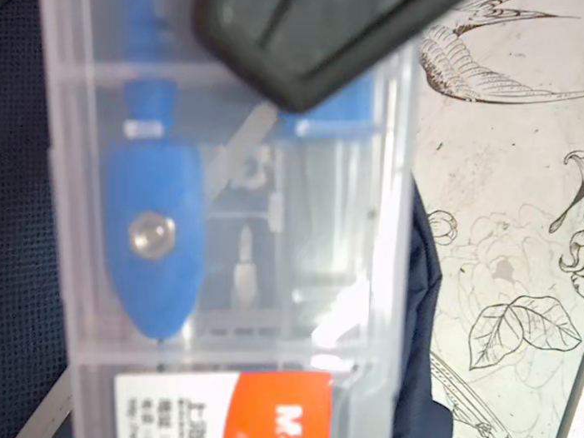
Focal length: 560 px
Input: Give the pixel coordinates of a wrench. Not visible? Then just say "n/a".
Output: n/a
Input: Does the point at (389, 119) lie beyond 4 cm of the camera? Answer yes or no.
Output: Yes.
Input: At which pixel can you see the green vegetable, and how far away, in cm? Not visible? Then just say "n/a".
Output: n/a
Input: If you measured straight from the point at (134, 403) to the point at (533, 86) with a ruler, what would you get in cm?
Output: 35.4
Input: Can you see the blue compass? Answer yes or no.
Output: Yes.
